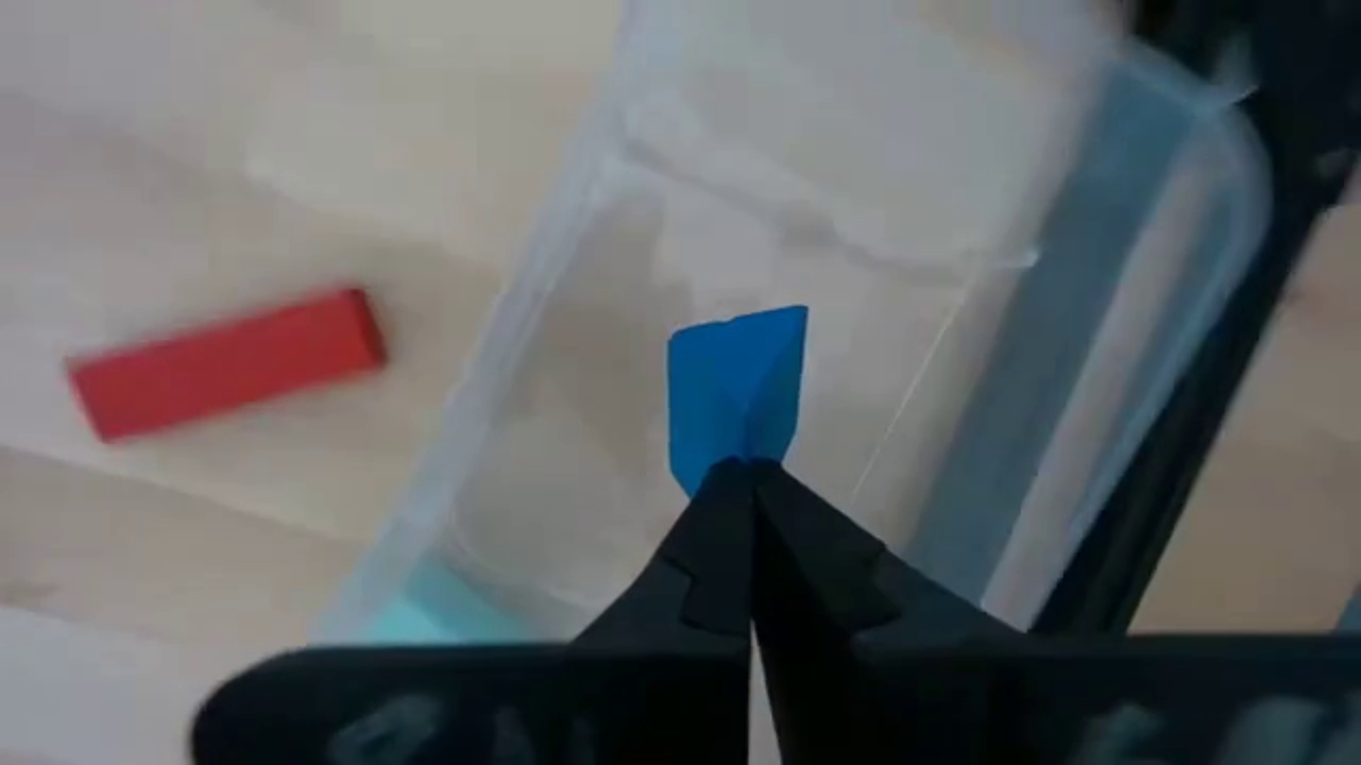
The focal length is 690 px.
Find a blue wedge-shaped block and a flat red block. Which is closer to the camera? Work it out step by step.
Blue wedge-shaped block: at (732, 394), depth ≈ 11.7 cm
Flat red block: at (224, 364), depth ≈ 18.9 cm
Compare the depths: 11.7 < 18.9
Answer: blue wedge-shaped block
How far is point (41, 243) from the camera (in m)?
0.185
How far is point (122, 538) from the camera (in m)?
0.201
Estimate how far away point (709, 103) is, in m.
0.203
